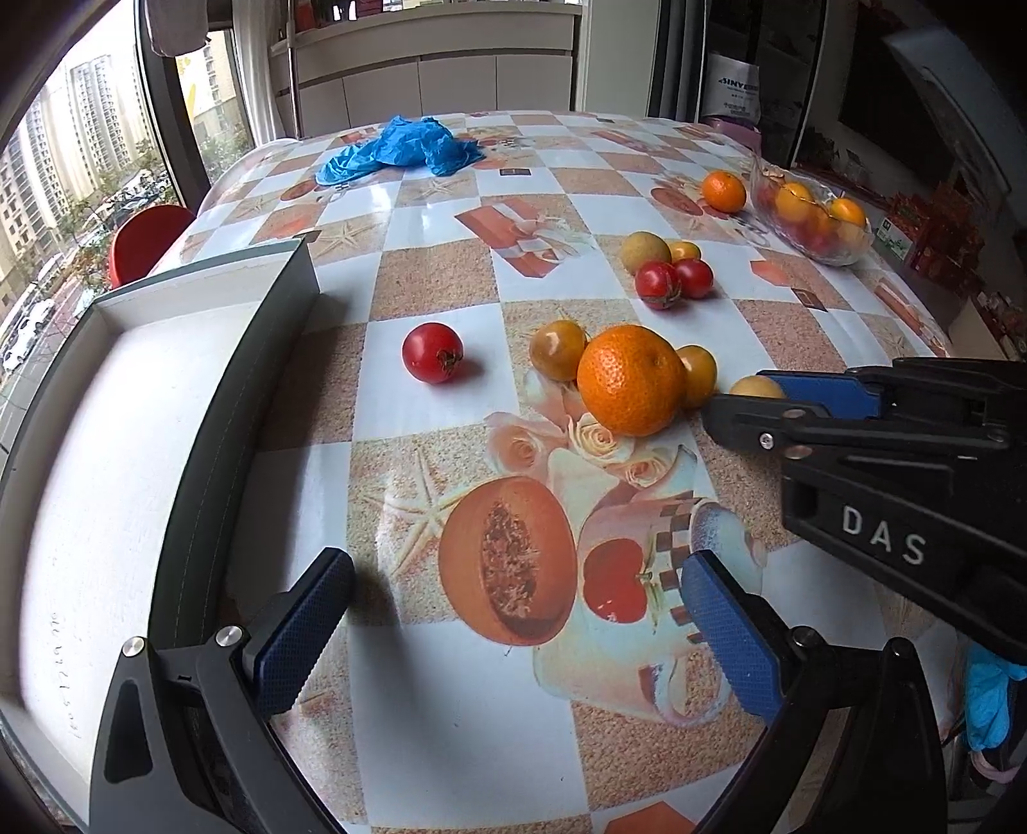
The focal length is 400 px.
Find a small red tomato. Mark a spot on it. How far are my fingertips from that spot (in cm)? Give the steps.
Where the fingertips would meet: at (517, 541), depth ≈ 13.1 cm
Small red tomato: at (433, 351), depth ≈ 13.6 cm
Ahead = object depth − fingertip depth = 13.6 − 13.1 = 0.5 cm
Right of the fingertips ≈ -3.0 cm
Down from the fingertips ≈ -6.6 cm
Total distance = √(ahead² + right² + down²) = √(0.5² + (-3.0)² + (-6.6)²) = 7.3 cm
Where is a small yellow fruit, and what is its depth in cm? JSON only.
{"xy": [750, 386], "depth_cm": 12.4}
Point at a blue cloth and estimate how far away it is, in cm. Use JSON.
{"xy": [404, 143], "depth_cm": 26.6}
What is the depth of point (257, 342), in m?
0.126
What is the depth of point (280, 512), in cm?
12.0
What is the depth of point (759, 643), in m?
0.062
